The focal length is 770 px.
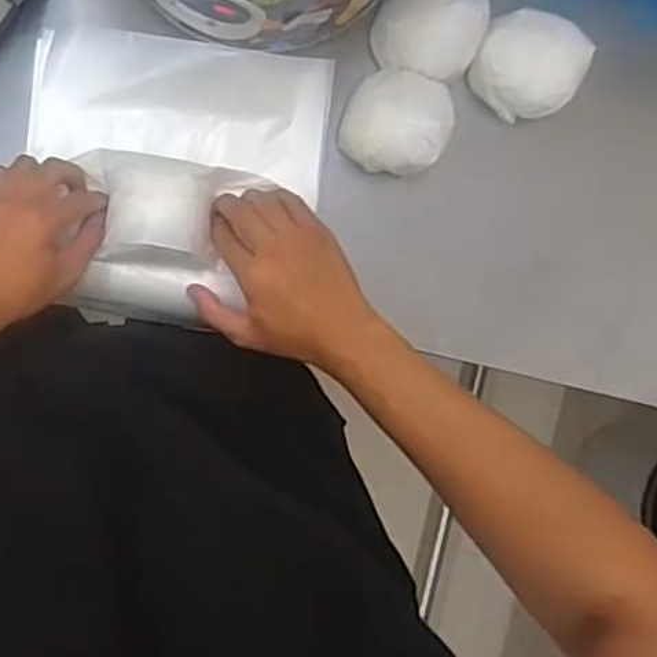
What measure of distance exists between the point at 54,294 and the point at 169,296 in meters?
0.104

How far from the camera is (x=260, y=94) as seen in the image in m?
0.649

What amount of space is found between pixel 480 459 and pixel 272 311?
17.3 cm

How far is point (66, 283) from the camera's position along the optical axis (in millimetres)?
582

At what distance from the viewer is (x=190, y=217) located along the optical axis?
23.81 inches

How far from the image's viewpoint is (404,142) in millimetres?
641

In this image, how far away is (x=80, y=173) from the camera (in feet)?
1.980

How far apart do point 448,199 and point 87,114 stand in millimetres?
320

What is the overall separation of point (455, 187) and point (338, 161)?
4.14 inches

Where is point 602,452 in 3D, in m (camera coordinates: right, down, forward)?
(0.483, 0.217, 1.593)

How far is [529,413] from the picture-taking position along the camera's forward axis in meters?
1.570

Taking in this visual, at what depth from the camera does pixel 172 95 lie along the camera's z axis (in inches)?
24.66

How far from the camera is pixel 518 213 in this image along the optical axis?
0.735 m

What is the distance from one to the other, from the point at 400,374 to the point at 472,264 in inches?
8.08

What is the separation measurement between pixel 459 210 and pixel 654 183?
0.678ft

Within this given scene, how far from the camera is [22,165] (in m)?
0.569

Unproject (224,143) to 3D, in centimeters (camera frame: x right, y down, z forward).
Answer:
(-9.1, -16.1, 64.9)

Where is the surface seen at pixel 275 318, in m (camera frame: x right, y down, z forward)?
(-0.043, -0.010, 0.581)
